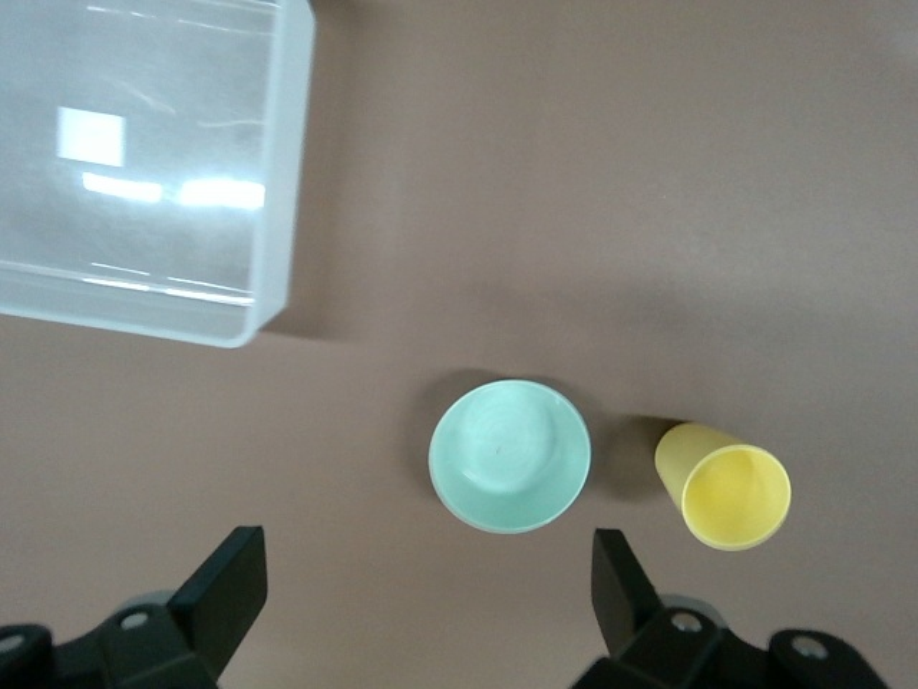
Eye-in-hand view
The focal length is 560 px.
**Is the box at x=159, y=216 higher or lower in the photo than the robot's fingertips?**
Higher.

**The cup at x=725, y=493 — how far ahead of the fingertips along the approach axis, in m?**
0.245 m.

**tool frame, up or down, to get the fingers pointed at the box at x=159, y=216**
Up.

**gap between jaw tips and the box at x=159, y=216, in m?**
0.373 m.

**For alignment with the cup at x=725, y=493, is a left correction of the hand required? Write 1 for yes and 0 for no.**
0

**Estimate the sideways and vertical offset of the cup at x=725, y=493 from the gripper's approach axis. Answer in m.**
0.206 m right; 0.066 m down.

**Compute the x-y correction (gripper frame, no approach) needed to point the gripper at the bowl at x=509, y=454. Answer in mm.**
48 mm right; 48 mm down.

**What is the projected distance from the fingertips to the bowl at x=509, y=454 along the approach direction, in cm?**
28.7 cm.

